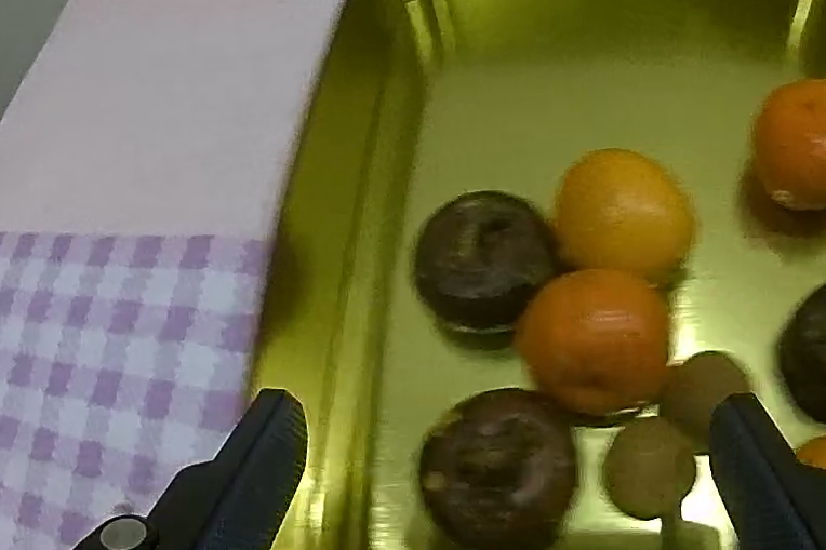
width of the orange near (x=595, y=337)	1.4 in
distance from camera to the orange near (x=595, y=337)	5.8 in
